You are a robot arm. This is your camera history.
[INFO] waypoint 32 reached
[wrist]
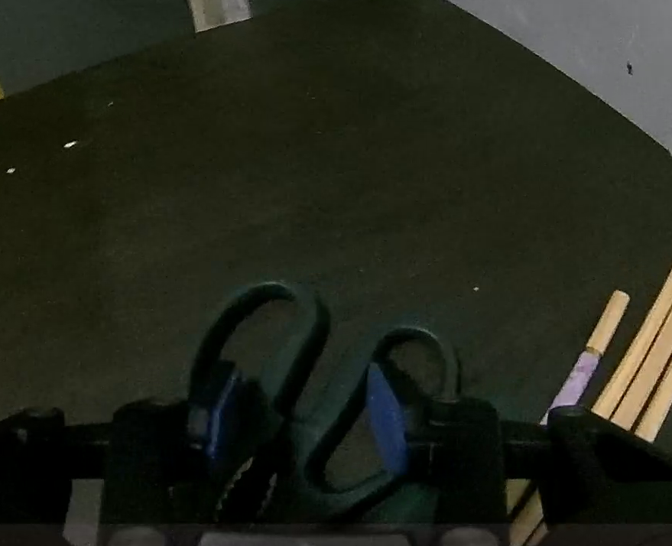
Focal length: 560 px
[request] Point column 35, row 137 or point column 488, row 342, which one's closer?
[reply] point column 488, row 342
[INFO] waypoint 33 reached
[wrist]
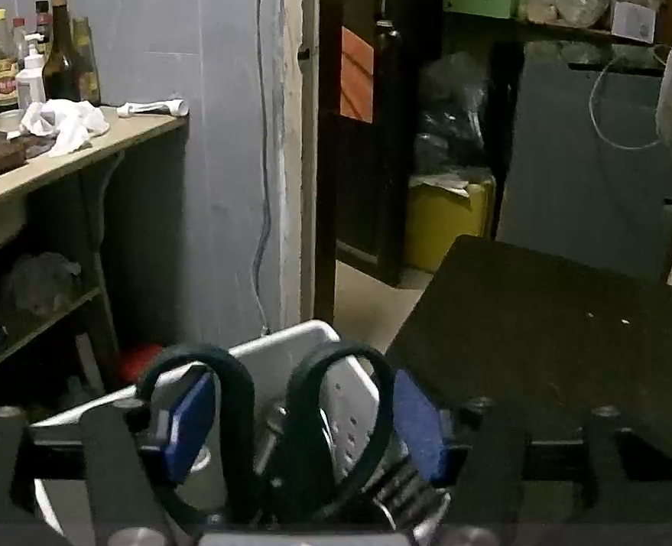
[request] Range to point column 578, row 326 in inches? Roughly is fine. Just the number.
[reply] 20
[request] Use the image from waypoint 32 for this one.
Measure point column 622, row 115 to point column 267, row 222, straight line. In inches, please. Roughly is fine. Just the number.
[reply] 8
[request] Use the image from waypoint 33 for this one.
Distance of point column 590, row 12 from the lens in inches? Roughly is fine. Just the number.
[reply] 67
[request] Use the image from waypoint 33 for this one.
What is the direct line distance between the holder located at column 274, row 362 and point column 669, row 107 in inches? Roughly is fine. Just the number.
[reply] 20
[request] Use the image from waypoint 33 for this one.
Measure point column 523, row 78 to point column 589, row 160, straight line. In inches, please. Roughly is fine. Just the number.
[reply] 9
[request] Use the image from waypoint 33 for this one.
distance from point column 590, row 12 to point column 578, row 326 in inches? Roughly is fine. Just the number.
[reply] 65
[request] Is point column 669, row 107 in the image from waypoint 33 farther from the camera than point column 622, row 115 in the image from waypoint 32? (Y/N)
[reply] Y
